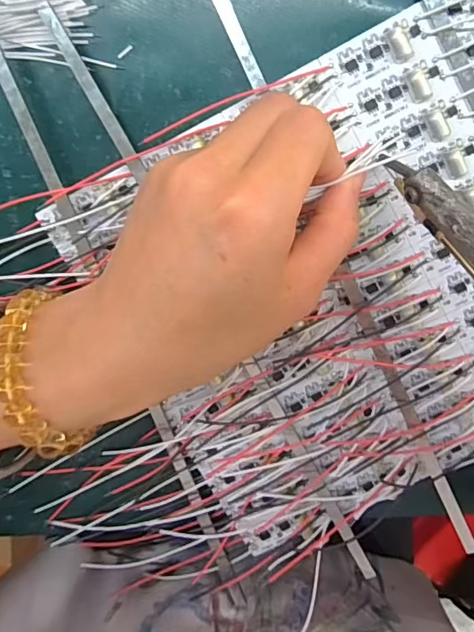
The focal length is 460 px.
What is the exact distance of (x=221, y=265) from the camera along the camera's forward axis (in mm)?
137

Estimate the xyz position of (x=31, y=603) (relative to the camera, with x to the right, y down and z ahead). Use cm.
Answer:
(-10.2, 14.2, 30.0)

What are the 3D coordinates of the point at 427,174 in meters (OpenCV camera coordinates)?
(0.069, -0.052, 0.152)

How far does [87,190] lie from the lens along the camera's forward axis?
210 mm

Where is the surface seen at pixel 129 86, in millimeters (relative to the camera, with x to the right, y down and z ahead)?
(-45, -100, 190)

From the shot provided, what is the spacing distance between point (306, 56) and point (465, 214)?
0.307ft

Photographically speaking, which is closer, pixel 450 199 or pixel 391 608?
pixel 450 199

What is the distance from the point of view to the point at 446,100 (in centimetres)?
17.0

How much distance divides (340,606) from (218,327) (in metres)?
0.205

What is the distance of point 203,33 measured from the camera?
0.178 meters

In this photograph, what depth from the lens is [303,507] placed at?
0.250 metres

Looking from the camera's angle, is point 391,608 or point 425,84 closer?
point 425,84

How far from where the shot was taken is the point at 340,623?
0.267m

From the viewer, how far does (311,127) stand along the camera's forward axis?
0.137m

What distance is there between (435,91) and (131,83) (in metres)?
0.129

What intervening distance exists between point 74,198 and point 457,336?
0.183m

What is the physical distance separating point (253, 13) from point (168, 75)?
44 millimetres

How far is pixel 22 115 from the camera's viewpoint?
19.3cm

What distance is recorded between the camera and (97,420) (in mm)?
172

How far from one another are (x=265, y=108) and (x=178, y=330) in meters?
0.078
